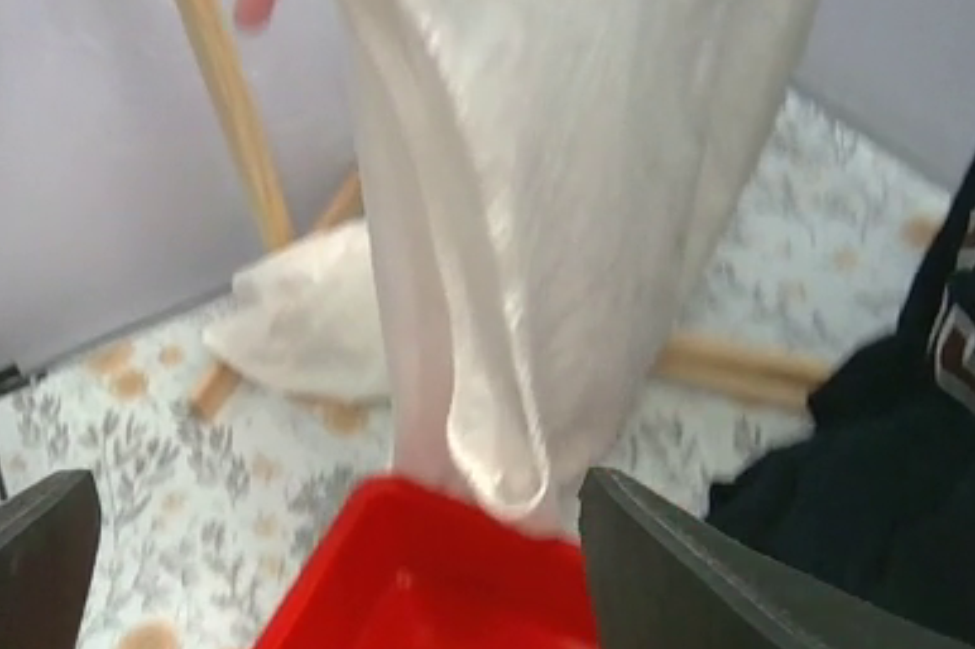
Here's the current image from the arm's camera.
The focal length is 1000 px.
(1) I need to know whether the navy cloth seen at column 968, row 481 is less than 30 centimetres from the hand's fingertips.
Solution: no
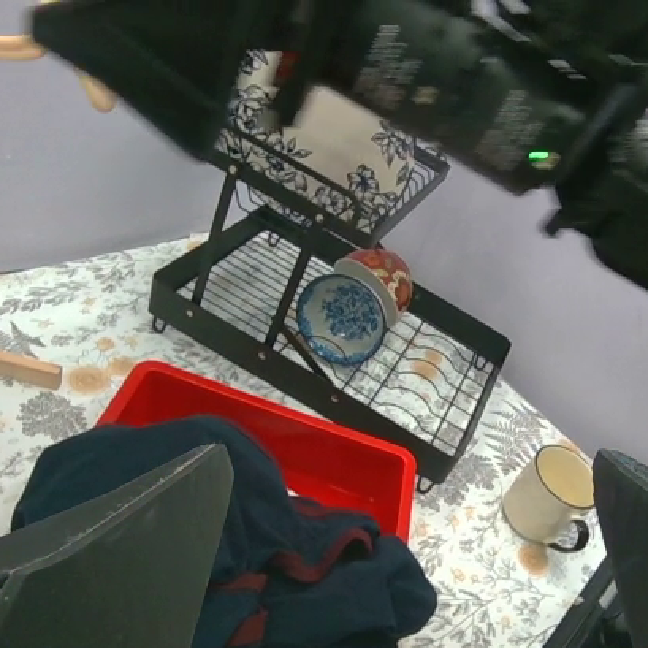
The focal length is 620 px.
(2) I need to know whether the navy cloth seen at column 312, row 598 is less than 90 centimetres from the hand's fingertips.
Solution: yes
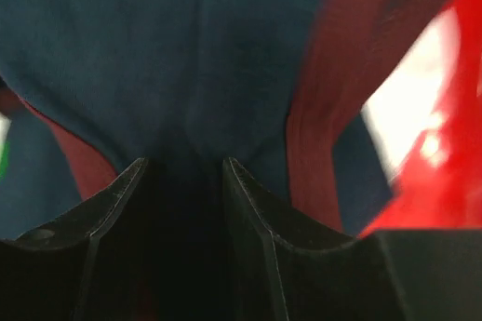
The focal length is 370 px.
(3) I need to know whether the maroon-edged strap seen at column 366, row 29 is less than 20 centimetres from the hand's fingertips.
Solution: yes
